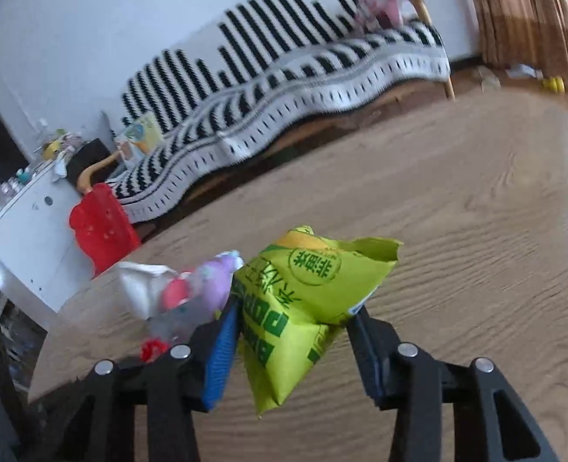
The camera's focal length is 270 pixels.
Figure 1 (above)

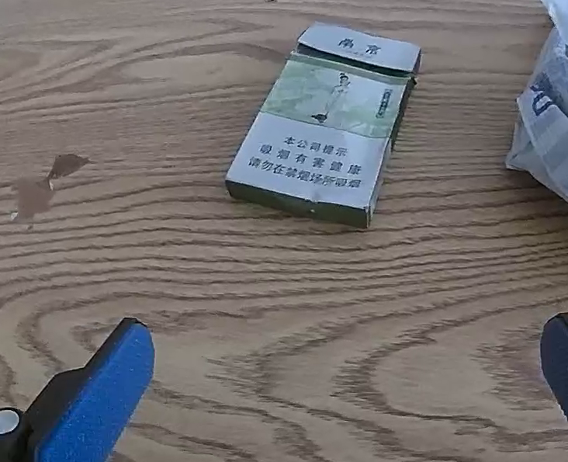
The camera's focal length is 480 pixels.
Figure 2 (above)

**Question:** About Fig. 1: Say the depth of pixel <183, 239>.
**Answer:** roughly 0.361m

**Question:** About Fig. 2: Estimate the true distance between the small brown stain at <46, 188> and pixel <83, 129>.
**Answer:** roughly 0.034m

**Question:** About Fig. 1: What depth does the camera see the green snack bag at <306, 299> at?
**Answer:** roughly 0.095m

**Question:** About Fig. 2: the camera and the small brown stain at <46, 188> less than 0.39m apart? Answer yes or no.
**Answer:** yes

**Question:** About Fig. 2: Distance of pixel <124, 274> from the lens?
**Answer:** roughly 0.169m

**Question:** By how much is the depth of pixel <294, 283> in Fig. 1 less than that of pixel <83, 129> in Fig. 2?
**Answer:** 0.109m

